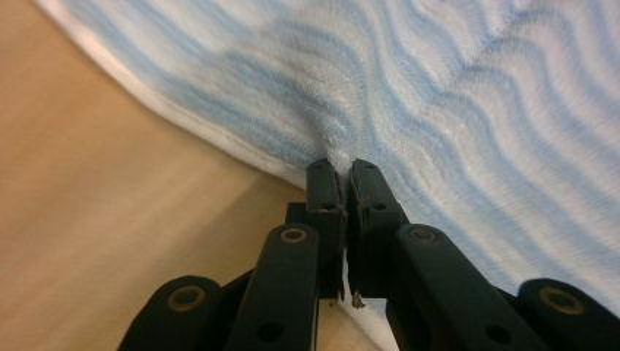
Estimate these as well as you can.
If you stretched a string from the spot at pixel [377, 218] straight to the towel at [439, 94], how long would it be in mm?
My estimate is 85 mm.
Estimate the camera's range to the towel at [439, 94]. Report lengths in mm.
Roughly 139 mm from the viewpoint.
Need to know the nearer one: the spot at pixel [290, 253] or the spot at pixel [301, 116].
I'd say the spot at pixel [290, 253].
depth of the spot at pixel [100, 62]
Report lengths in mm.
About 136 mm from the camera.
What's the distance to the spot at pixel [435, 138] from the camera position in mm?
Around 133 mm.
